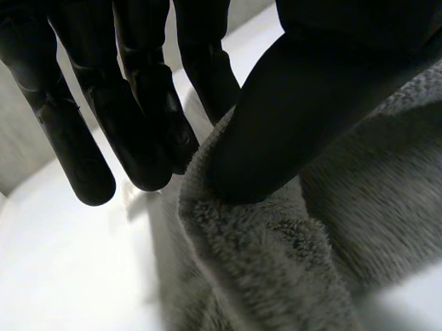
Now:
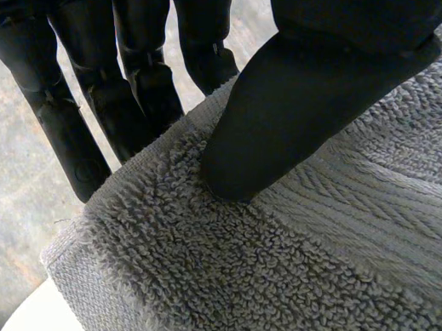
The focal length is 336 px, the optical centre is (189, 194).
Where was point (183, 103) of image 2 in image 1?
hidden
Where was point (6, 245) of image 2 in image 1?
[16, 139]
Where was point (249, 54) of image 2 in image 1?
hidden
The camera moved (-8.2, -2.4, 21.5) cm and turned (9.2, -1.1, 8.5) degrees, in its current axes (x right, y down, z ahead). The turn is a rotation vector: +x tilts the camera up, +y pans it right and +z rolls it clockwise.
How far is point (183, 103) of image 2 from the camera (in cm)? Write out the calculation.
In image 1: hidden, so can't triangulate
Estimated depth ≈ 51.5 cm
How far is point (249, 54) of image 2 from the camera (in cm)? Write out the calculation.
In image 1: hidden, so can't triangulate
Estimated depth ≈ 53.1 cm
